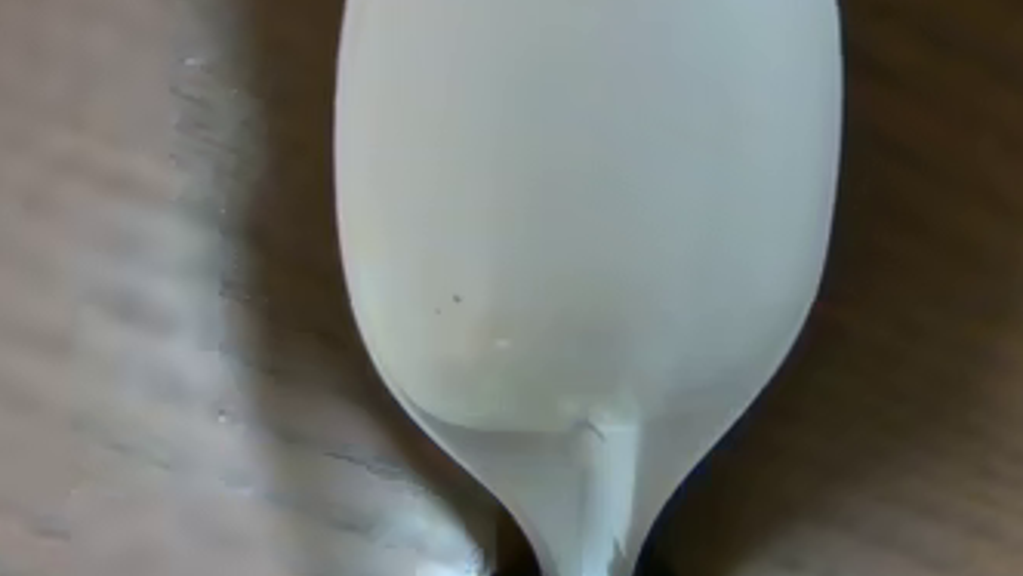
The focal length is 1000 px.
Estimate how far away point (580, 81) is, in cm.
7.0
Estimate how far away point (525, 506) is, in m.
0.09
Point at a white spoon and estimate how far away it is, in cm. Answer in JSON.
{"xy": [586, 60], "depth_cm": 7.0}
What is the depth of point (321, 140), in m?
0.08
